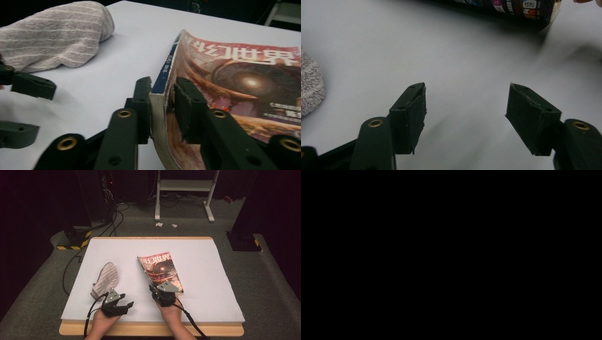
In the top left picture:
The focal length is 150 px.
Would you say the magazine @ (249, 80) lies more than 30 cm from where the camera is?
No.
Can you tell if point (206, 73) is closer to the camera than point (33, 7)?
Yes.
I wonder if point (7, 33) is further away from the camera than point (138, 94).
Yes.
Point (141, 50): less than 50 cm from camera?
Yes.
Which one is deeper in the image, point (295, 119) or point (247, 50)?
Point (247, 50).
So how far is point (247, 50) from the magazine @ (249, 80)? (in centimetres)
9 cm.
